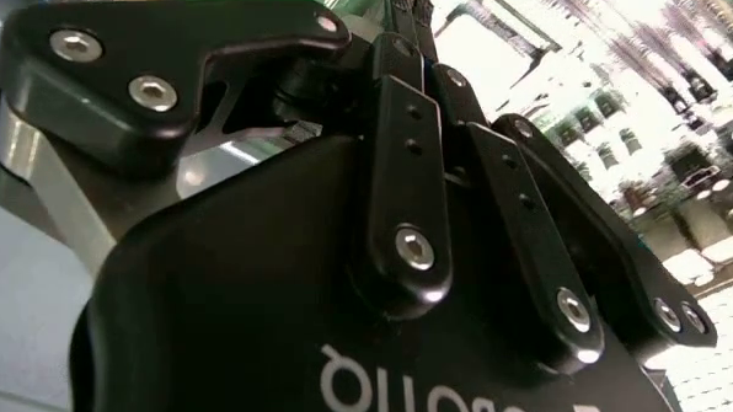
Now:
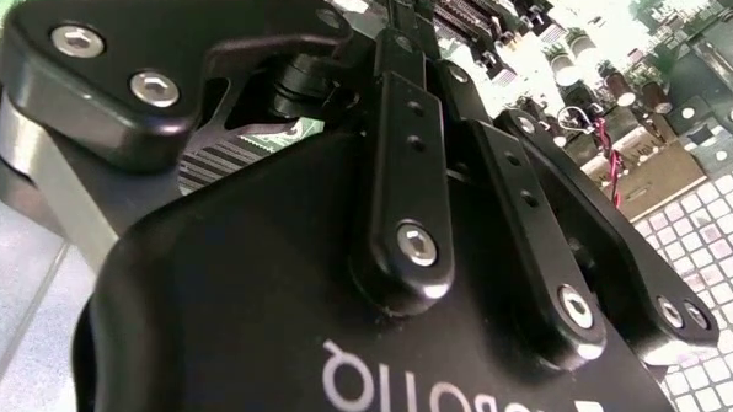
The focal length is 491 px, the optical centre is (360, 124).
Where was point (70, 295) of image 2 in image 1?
hidden
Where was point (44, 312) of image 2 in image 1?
hidden
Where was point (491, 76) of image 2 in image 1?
[695, 134]
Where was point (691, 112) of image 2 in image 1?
out of view
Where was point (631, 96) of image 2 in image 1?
out of view
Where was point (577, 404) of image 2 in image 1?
on the gripper
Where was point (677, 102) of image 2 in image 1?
out of view
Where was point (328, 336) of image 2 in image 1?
on the gripper
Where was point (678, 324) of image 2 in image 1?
on the gripper
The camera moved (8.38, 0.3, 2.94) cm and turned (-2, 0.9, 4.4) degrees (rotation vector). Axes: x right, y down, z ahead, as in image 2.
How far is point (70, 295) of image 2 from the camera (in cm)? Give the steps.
Same point in image 1: hidden, so can't triangulate
Depth: about 17.2 cm
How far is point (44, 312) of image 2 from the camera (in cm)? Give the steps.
Same point in image 1: hidden, so can't triangulate
Depth: about 16.4 cm
